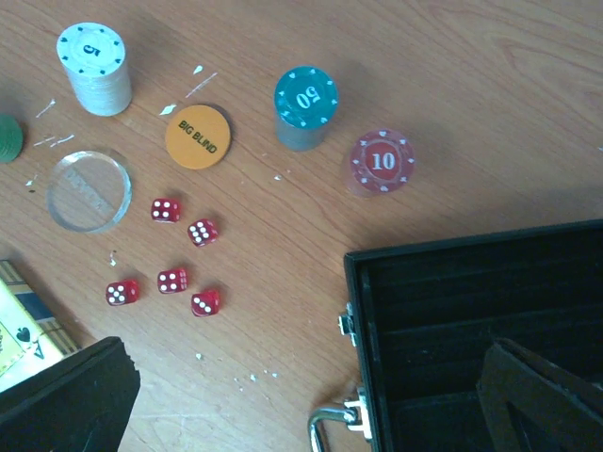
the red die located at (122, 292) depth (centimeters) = 25.2
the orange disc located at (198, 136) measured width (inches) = 1.9
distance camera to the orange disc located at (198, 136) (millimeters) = 271
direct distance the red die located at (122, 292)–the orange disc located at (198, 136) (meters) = 0.123
